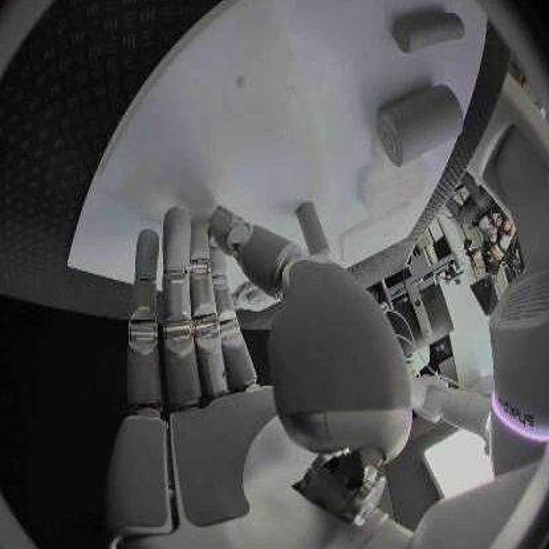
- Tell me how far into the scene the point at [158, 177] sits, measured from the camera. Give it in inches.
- 3.4 inches
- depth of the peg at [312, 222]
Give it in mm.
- 133 millimeters
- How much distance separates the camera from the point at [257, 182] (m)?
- 0.118 meters
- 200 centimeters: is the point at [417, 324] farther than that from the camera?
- No
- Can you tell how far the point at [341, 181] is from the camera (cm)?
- 14.3 centimeters
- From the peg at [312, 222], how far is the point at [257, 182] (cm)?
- 4.7 centimeters
